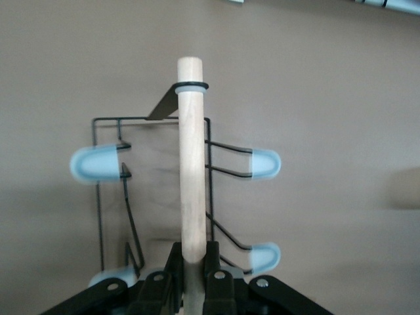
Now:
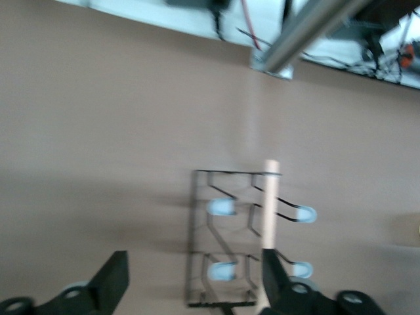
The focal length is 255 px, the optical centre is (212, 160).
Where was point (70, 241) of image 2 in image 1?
out of view
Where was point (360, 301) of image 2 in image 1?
on the gripper
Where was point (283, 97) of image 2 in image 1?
[235, 27]
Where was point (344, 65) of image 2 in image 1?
out of view
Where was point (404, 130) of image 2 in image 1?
[395, 64]
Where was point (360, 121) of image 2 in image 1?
[339, 54]
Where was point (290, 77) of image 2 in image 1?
[241, 0]
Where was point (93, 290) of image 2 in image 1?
on the gripper
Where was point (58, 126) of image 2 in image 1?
out of view
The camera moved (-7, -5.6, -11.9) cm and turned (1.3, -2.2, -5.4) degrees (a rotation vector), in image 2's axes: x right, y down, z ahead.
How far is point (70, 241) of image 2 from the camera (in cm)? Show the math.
In image 1: out of view, so can't triangulate
Estimated depth ≈ 39.8 cm
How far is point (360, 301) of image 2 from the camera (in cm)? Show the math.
In image 1: it moves with the camera, so can't triangulate
Estimated depth ≈ 9.5 cm
